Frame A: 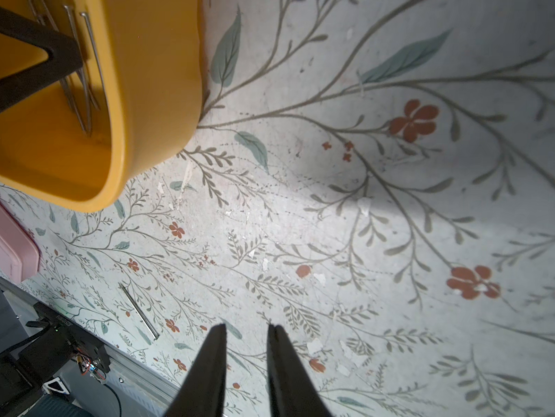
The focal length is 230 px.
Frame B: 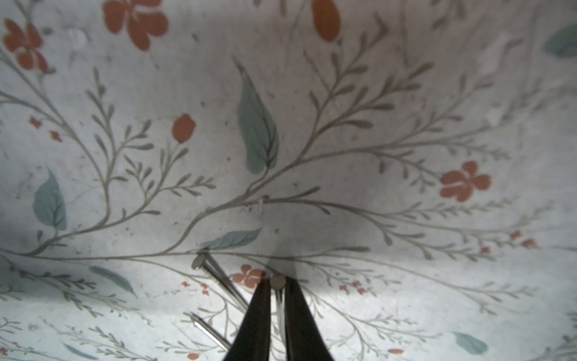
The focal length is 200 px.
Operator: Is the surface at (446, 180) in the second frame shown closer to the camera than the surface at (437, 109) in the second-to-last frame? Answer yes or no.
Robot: Yes
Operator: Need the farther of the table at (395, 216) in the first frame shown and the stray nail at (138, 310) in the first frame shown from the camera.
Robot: stray nail
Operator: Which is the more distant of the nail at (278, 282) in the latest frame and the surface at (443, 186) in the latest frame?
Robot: nail at (278, 282) in the latest frame
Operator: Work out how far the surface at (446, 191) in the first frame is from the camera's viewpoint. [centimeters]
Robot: 10.9
